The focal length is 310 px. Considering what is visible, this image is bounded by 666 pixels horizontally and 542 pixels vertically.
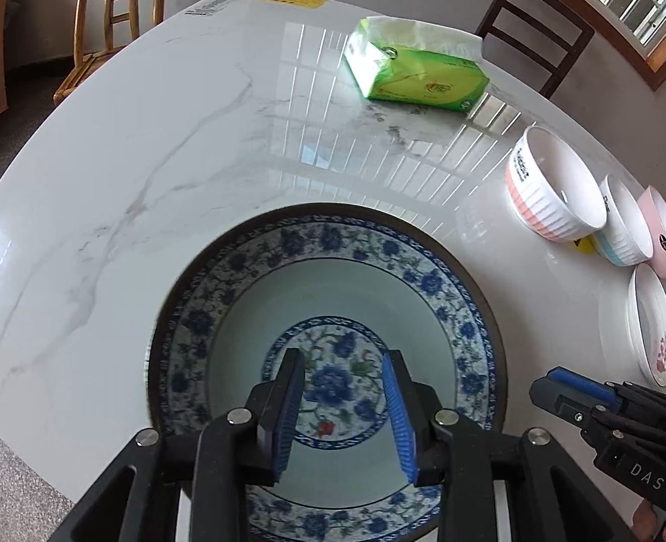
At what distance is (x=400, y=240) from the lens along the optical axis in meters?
0.183

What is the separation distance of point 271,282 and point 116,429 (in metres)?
0.131

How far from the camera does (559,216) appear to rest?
0.650ft

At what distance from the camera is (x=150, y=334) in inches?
6.15

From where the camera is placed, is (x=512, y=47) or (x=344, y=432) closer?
(x=344, y=432)

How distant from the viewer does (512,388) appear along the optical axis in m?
0.189

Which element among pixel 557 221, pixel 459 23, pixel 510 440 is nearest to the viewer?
pixel 510 440

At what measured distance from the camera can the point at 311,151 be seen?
0.230 meters

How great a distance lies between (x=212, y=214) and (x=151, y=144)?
3.71 inches

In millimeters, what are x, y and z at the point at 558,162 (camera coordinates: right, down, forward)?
(234, -114, 247)

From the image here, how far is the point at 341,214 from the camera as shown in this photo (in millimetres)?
178

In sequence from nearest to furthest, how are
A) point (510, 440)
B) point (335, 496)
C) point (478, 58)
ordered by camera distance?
point (510, 440)
point (335, 496)
point (478, 58)

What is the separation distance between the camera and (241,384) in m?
0.147

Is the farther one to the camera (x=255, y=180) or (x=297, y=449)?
(x=255, y=180)

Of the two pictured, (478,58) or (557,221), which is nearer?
(557,221)

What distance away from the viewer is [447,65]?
0.796ft

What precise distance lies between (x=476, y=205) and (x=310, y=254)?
16.2 cm

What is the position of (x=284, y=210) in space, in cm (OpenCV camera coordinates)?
(-2.7, -3.4, 17.0)

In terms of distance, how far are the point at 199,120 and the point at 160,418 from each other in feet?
0.733

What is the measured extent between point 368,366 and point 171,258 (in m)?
0.135

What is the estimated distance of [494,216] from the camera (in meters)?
0.247

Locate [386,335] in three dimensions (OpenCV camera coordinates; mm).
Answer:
(30, 37, 173)

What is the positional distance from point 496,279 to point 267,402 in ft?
0.664
